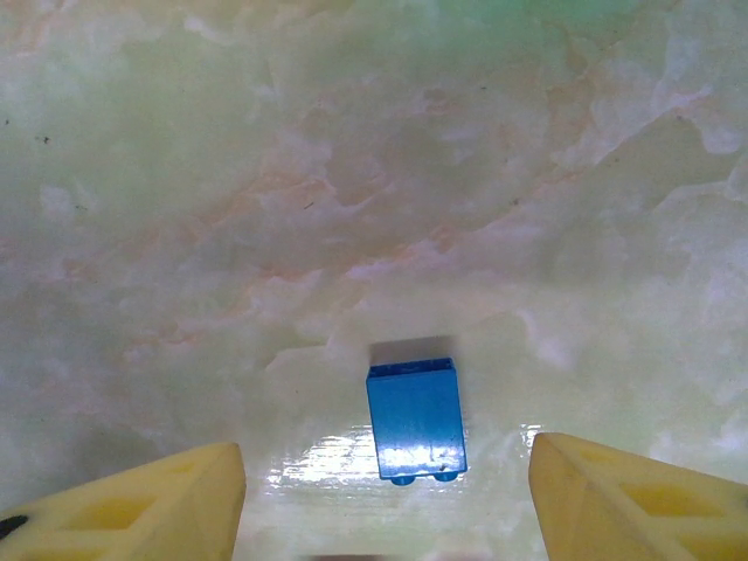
Horizontally, the blue brick is offset from the gripper to the right.
From the lens, the blue brick is about 0.16 m away.
